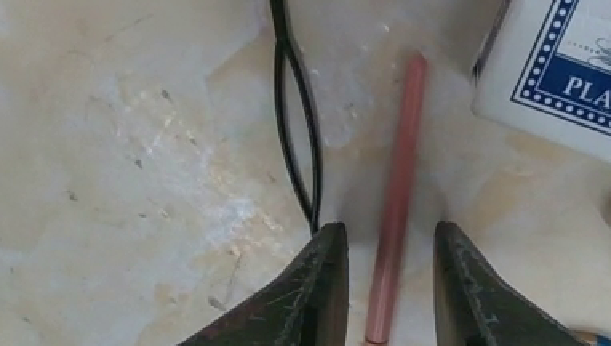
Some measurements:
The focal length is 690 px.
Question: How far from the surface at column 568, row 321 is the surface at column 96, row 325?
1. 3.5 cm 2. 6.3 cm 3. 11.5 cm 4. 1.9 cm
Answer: 3

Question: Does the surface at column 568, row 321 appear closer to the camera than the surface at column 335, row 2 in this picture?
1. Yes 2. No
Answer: 2

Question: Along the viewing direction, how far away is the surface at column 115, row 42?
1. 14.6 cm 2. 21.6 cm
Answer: 1

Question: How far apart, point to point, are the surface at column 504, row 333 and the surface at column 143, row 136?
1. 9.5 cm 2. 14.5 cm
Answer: 1

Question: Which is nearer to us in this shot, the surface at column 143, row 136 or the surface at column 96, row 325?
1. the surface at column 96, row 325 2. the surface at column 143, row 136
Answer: 2

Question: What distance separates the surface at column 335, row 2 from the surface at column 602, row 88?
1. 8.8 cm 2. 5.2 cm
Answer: 2

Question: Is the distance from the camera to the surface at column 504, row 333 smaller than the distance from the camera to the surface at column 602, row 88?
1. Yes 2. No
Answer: 1

